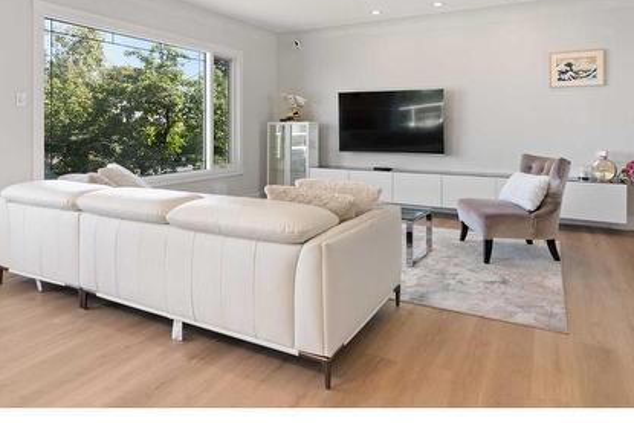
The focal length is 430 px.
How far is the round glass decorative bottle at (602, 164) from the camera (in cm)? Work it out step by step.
Endpoints: (604, 150), (604, 182)
Real span ≈ 33.1 cm
Span in pixels = 182 - 150 = 32 px
Depth = focal length × real span / span in pixels = 430 × 33.1 / 32 = 444.8 cm
